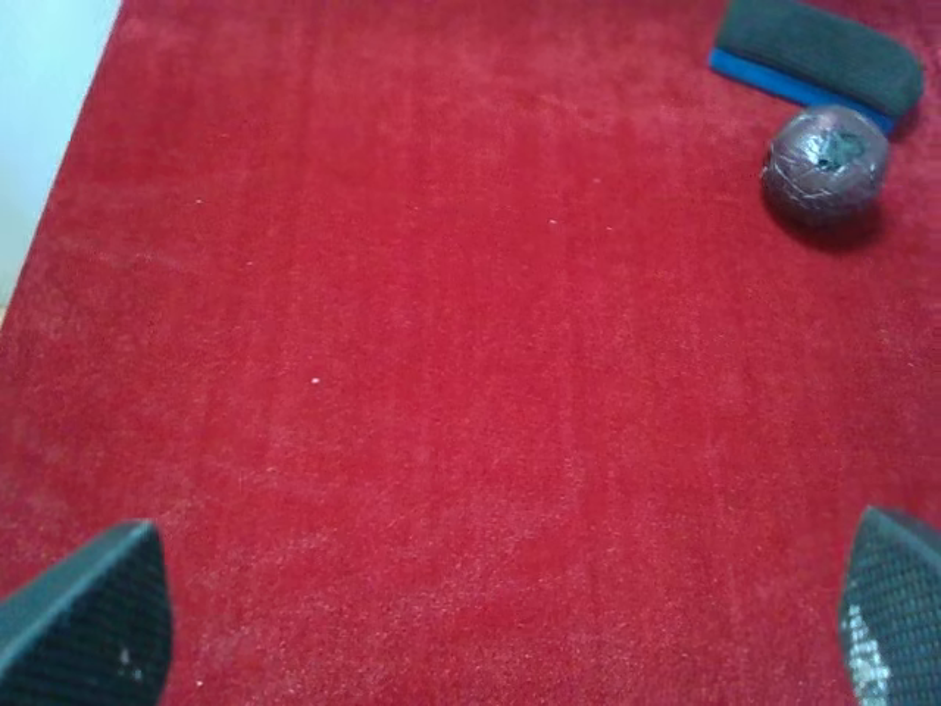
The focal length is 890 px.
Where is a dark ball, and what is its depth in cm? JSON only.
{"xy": [828, 158], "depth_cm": 43.2}
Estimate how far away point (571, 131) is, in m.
0.493
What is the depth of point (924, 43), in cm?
56.9
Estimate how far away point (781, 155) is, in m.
0.448
